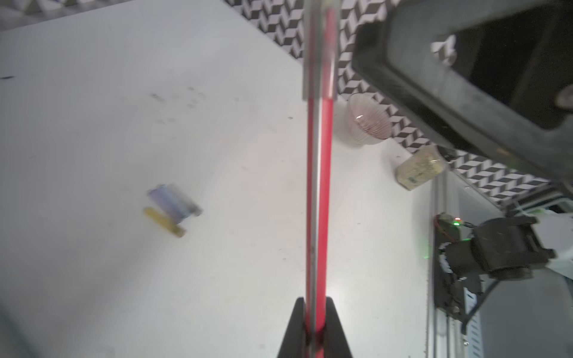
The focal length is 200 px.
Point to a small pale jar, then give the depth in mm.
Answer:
(420,169), 421 mm

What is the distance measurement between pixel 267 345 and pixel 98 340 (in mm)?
157

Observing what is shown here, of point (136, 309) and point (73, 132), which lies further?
point (73, 132)

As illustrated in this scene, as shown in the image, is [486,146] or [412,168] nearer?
[486,146]

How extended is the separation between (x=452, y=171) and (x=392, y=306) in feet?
1.547

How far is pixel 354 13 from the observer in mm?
439

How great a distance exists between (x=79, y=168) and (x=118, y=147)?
0.137ft

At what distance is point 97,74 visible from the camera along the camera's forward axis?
27.6 centimetres

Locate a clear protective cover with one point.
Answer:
(318, 46)

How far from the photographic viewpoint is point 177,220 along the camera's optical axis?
9.54 inches

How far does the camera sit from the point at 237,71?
390 mm

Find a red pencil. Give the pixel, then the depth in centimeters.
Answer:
(320,192), 6.6 centimeters

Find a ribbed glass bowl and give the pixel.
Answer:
(368, 124)

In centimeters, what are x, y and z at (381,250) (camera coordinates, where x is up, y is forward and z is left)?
(-9.7, 36.1, -13.9)

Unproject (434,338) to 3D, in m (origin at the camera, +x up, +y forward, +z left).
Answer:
(-0.224, 0.329, -0.213)

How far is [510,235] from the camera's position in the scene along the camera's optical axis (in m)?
0.317

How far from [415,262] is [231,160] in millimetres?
372

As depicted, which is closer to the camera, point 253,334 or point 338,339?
point 338,339

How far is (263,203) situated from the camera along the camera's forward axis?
300 millimetres

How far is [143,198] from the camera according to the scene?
238 millimetres

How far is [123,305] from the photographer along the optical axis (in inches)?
7.63
